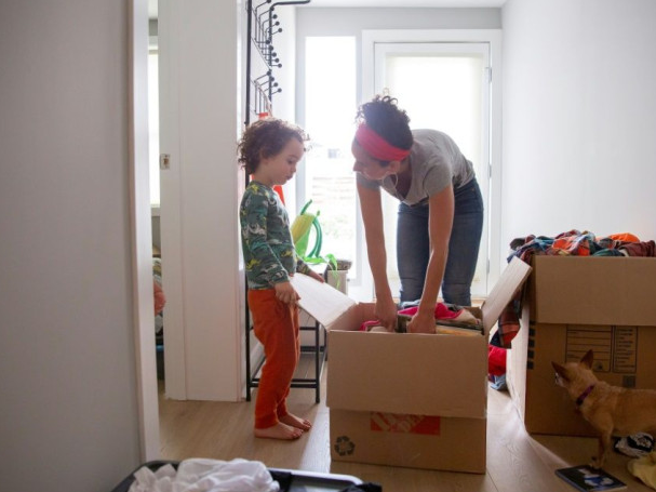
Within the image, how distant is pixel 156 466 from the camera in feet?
3.26

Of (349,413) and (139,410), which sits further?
(349,413)

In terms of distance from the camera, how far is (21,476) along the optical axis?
72cm

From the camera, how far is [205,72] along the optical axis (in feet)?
6.49

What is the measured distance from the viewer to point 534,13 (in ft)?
10.9

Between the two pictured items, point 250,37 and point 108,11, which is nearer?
point 108,11

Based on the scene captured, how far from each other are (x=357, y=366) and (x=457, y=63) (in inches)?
135

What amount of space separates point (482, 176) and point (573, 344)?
2649 millimetres

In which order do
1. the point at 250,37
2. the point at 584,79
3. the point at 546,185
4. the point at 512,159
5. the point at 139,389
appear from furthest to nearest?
the point at 512,159 > the point at 546,185 > the point at 584,79 > the point at 250,37 > the point at 139,389

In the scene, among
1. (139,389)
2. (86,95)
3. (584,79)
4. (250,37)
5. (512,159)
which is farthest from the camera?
(512,159)

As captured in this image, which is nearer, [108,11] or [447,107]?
[108,11]

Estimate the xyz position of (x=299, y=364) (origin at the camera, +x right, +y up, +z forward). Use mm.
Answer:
(-148, -632, 2614)

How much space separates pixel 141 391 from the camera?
105 centimetres

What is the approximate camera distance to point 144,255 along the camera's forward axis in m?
1.04

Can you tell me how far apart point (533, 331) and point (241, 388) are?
118cm

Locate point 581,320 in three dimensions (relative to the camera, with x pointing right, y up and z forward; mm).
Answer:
(866, -254, 1645)

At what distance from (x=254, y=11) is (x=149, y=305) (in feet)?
6.11

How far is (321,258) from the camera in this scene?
270cm

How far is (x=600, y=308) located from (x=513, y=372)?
0.53m

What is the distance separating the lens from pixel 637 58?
2027mm

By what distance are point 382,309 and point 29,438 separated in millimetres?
1045

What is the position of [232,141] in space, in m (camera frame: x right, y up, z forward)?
(-0.38, 0.42, 1.98)

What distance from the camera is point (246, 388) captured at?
2.06 m
